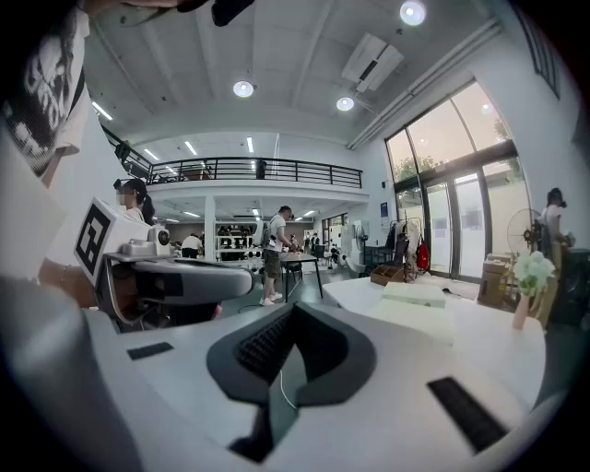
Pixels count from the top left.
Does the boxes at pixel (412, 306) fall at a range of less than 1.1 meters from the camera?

yes

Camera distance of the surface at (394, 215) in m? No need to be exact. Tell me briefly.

About 3.6 meters.

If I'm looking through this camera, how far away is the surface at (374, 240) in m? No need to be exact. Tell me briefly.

Looks like 4.3 meters.

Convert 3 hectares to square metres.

3 hectares equals 30,000 square metres.

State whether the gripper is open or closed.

The gripper's dark fingers appear to meet at their tips, so it looks closed.

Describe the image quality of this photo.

The picture is a soft, slightly blurry fisheye view with dark corners and bright windows.

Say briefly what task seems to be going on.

Unclear; gripper near a white table

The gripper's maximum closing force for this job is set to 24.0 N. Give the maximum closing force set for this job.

24.0 N

